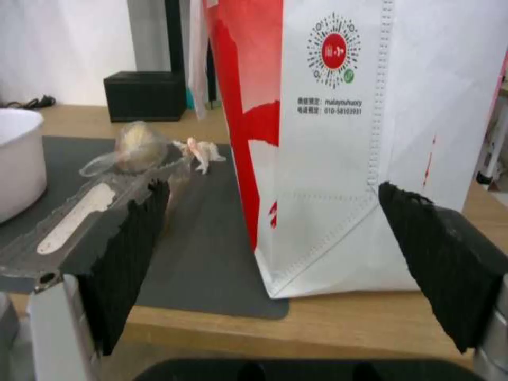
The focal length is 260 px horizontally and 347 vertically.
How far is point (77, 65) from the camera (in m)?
0.87
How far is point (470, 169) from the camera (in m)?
0.26
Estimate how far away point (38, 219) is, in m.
0.40
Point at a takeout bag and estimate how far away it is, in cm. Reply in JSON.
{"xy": [344, 133], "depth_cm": 23.5}
